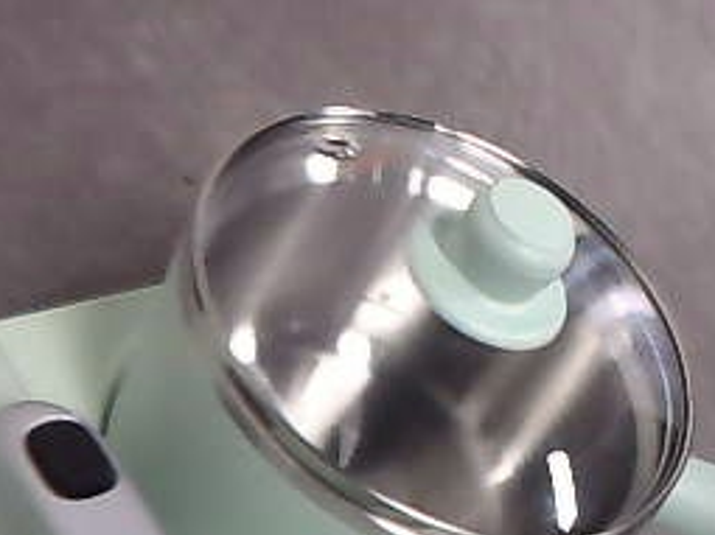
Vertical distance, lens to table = 37.7 cm
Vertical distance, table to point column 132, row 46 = 0.0 cm
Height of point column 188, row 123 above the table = 0.0 cm
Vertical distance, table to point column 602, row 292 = 15.2 cm
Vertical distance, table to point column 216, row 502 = 10.6 cm
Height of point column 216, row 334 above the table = 14.4 cm
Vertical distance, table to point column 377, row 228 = 14.9 cm
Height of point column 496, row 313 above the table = 16.6 cm
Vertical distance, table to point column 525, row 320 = 16.7 cm
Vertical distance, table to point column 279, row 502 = 12.7 cm
